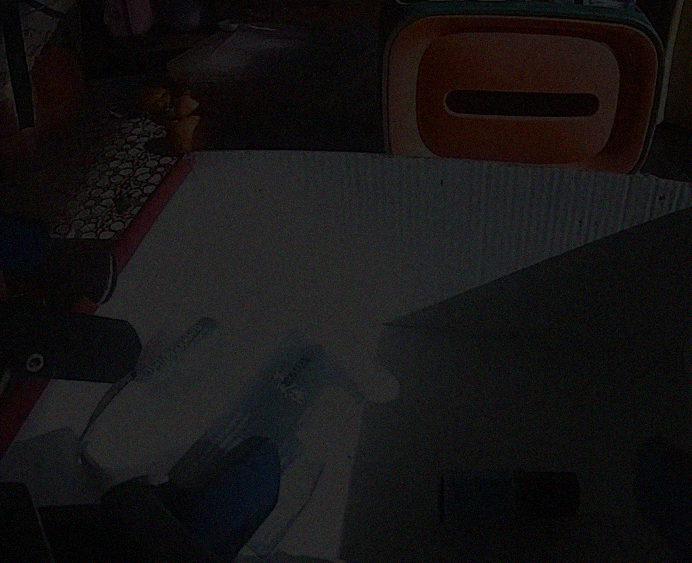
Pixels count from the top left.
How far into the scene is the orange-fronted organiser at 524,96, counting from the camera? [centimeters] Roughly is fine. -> 41 cm
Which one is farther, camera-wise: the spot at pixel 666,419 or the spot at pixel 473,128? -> the spot at pixel 473,128
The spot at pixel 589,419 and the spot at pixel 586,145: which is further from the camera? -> the spot at pixel 586,145
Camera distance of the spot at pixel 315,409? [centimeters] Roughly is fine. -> 28 cm
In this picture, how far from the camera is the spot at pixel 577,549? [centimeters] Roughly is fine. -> 26 cm
